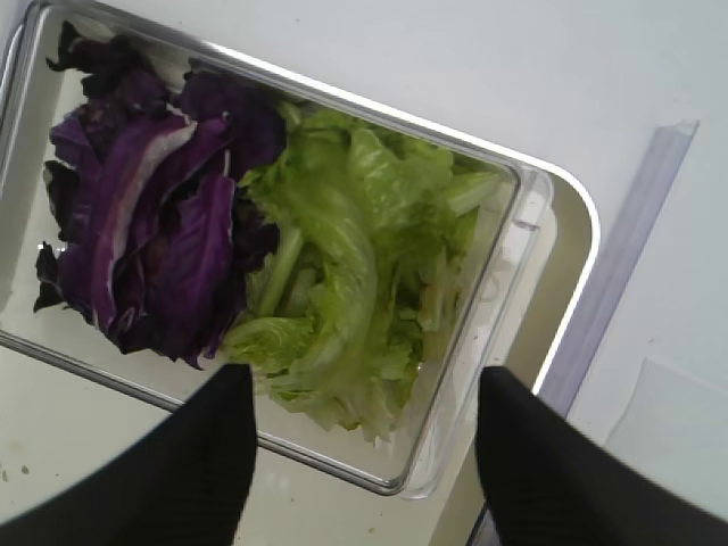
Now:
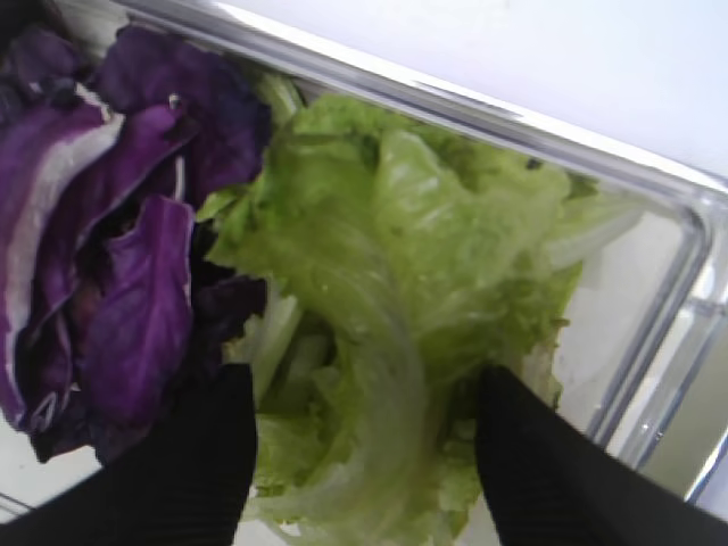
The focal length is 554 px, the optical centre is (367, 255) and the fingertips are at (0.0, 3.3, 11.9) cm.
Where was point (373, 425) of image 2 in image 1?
[347, 319]
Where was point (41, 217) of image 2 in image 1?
[142, 182]
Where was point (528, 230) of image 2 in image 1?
[430, 178]
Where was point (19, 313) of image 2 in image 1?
[119, 247]
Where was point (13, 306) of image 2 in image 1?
[116, 241]
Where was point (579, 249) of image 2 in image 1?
[467, 202]
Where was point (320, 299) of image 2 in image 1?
[314, 233]
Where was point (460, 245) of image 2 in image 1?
[392, 183]
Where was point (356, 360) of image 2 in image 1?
[336, 277]
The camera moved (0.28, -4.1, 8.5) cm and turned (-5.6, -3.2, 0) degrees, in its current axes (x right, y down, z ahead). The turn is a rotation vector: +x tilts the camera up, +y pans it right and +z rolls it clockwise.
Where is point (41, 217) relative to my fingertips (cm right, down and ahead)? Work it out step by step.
Same point in image 1: (142, 182)
Lens distortion: small
With the camera's turn undone = (142, 182) rotated by (5.6, 3.2, 0) degrees = (174, 128)
Disparity in x = 174 - 41 = 133 px
Pixels from centre = 174 - 367 = -193 px
Depth = (focal length · move right - pixels from centre · move ahead) / disparity = (554 · 0.28 - (-193) · 8.5) / 133 = (155.12 - (-1640.5)) / 133 = 1795.62 / 133 = 13.5 cm
Right of the camera = (x - centre x) · depth / focal length = (41 - 367) · 13.5 / 554 = -7.9 cm
Down from the camera = (y - centre y) · depth / focal length = (217 - 255) · 13.5 / 554 = -0.9 cm
From the fingertips = (right, down, depth) - fingertips = (-7.9, -0.9, 13.5) - (0.0, 3.3, 11.9) = (-7.9, -4.2, 1.6) cm
Between the fingers? no
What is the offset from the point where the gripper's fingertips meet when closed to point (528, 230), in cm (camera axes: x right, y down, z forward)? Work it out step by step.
Same point in image 1: (430, 178)
Lens distortion: small
With the camera's turn undone = (430, 178) rotated by (5.6, 3.2, 0) degrees = (463, 121)
Disparity in y = 121 - 230 = -109 px
Pixels from centre = 121 - 255 = -134 px
Depth = (focal length · move down - pixels from centre · move ahead) / disparity = (554 · (-4.1) - (-134) · 8.5) / (-109) = (-2271.4 - (-1139)) / (-109) = -1132.4 / (-109) = 10.4 cm
Right of the camera = (x - centre x) · depth / focal length = (528 - 367) · 10.4 / 554 = 3.0 cm
Down from the camera = (y - centre y) · depth / focal length = (230 - 255) · 10.4 / 554 = -0.5 cm
From the fingertips = (right, down, depth) - fingertips = (3.0, -0.5, 10.4) - (0.0, 3.3, 11.9) = (3.0, -3.8, -1.5) cm
Between the fingers? no
